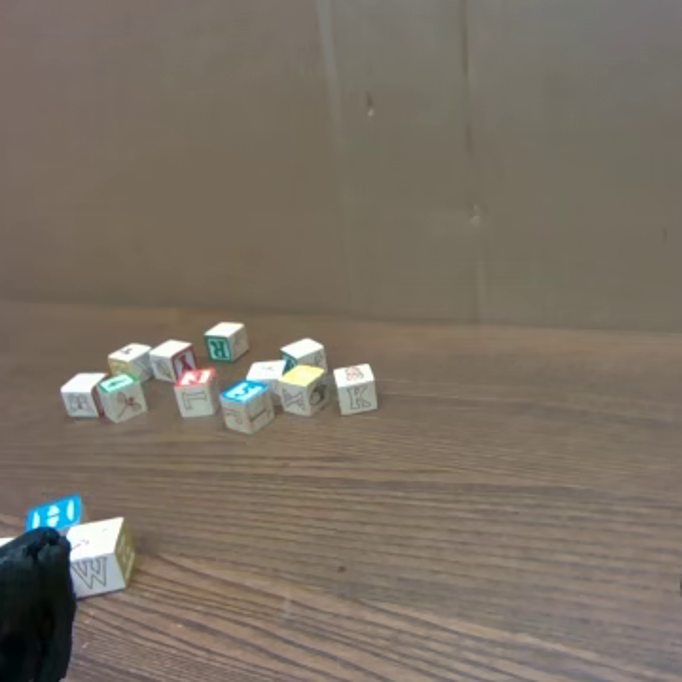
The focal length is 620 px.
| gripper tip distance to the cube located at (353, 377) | 41.0 cm |
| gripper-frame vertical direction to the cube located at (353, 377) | down |
